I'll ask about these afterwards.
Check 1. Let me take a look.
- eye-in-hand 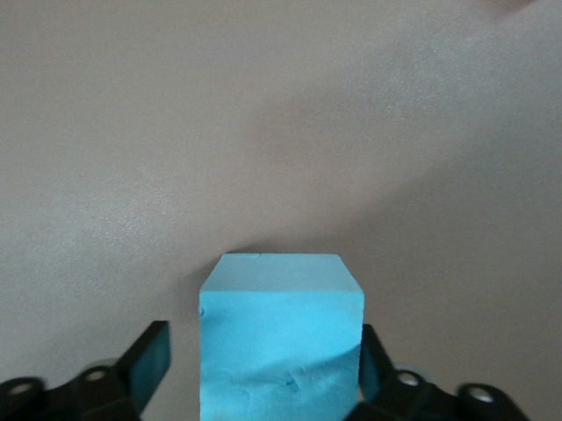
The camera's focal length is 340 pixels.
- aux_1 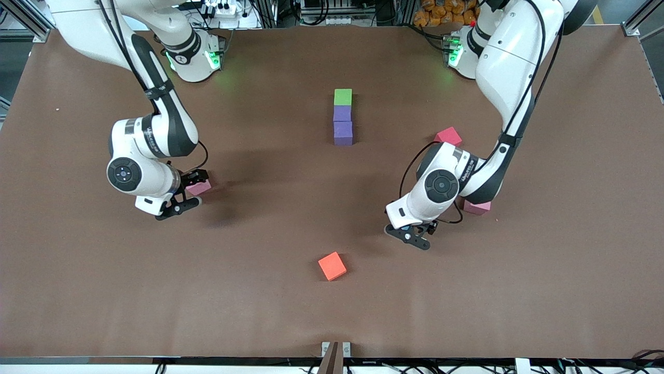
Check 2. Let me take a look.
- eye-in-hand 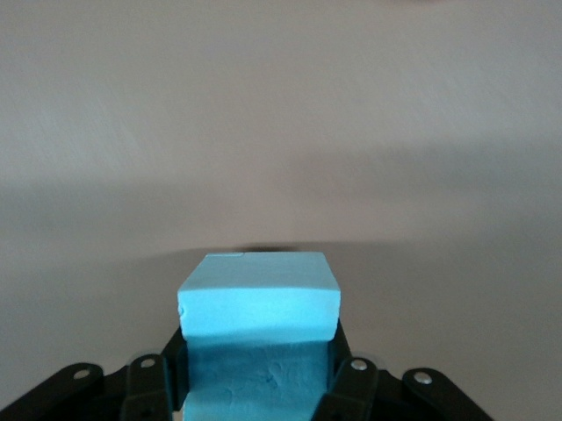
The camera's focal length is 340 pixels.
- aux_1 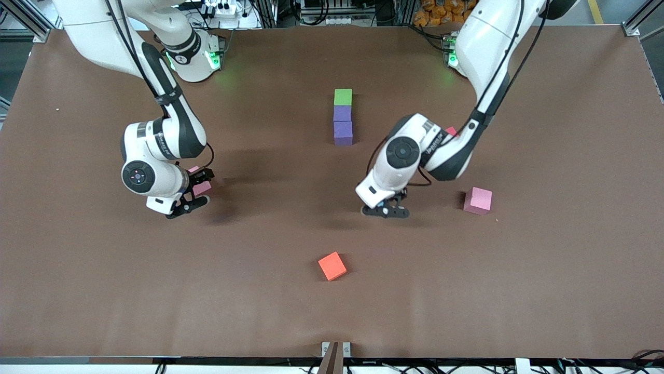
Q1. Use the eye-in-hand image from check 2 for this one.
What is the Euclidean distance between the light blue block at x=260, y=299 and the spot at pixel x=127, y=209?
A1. roughly 12.0 cm

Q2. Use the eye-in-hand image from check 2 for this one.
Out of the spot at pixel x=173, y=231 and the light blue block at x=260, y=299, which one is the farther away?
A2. the spot at pixel x=173, y=231

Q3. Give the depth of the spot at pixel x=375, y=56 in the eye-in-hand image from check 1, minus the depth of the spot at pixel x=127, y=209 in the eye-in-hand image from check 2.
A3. -3.4 cm

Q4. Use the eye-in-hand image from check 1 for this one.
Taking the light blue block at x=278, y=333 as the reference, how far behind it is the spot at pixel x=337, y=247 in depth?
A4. roughly 5.6 cm

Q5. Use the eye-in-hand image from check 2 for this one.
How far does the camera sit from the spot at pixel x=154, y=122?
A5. roughly 19.4 cm

